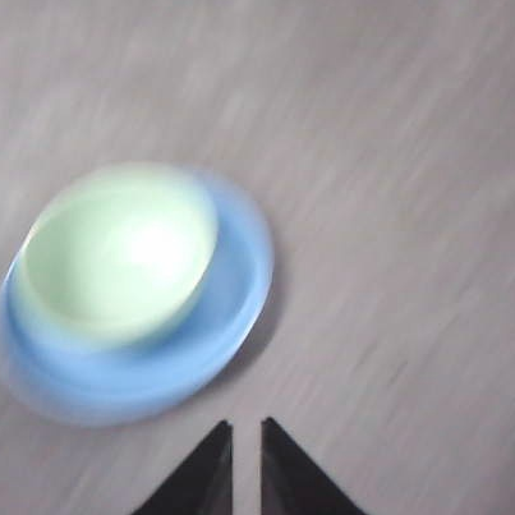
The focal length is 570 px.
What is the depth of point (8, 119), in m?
0.58
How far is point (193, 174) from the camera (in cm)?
51.3
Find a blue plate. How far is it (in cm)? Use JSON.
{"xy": [96, 389], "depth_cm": 39.2}
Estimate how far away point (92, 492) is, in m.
0.37
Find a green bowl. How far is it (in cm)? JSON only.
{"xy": [115, 257], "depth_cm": 45.1}
